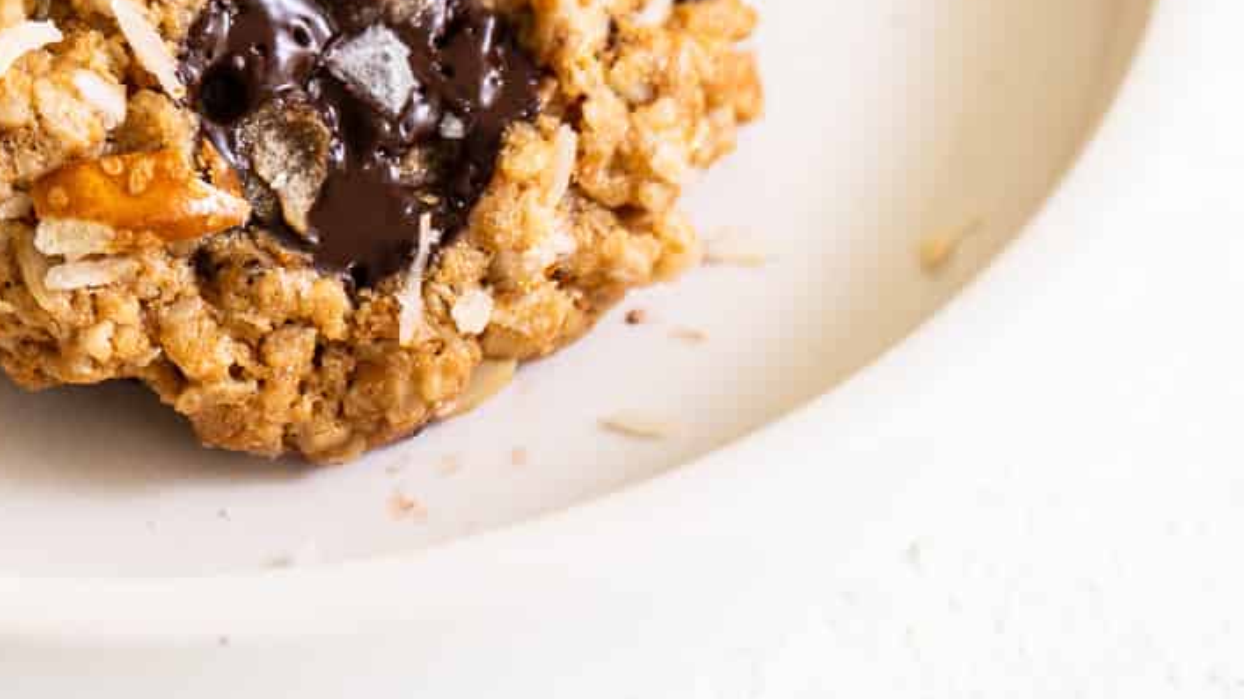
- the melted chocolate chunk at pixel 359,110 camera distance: 35.1 centimeters
